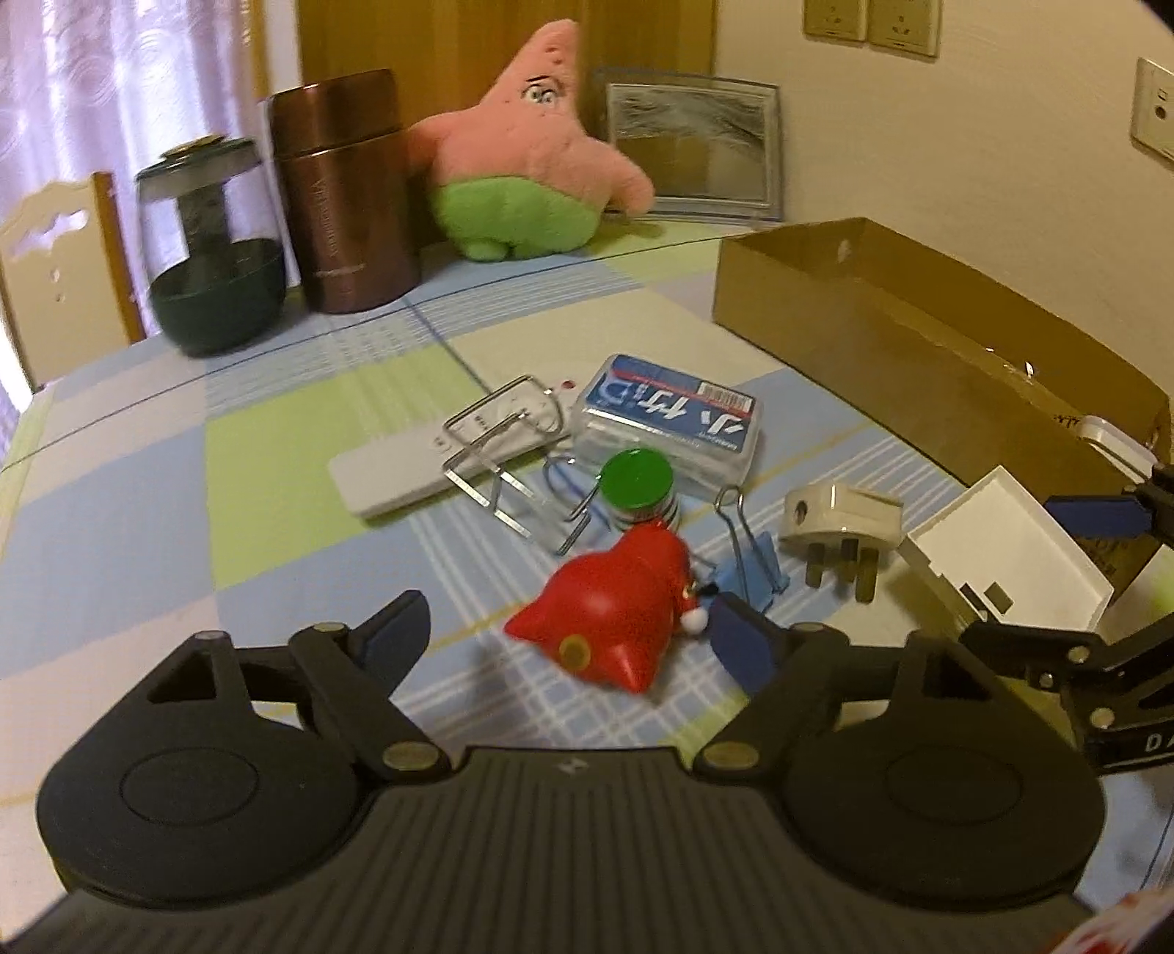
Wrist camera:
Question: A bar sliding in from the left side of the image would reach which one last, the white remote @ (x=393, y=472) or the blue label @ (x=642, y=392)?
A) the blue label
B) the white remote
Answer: A

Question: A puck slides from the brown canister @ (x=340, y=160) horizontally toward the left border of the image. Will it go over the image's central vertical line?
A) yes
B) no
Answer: B

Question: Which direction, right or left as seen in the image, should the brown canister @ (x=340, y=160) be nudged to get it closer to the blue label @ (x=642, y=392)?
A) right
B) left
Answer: A

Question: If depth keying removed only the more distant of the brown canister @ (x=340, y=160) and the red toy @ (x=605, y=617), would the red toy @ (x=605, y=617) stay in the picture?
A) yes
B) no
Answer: A

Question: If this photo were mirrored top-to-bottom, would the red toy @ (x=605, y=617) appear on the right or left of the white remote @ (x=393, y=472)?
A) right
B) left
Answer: A

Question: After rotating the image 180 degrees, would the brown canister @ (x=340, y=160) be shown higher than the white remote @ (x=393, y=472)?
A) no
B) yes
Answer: A

